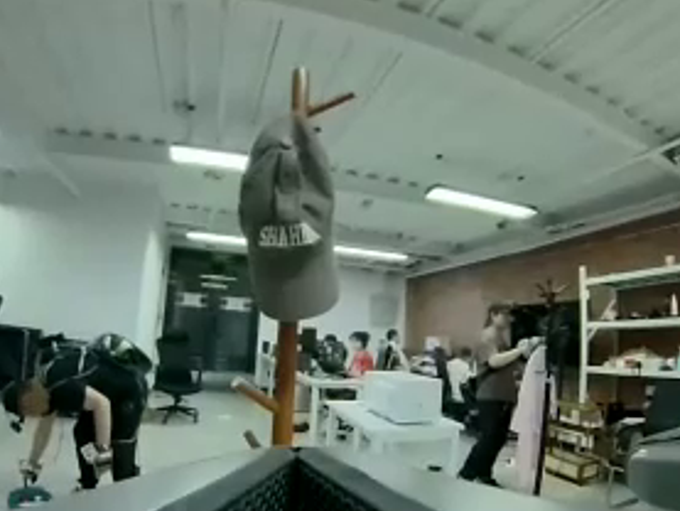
Camera-to-cap at column 290, row 219 range in inches? Digits only.
Answer:
17.4
Check whether the width of the cap at column 290, row 219 is under 6.5 inches. Answer yes or no.
Answer:
yes
Estimate the actual length of the cap at column 290, row 219. (in inches) Digits only.
Answer:
10.3
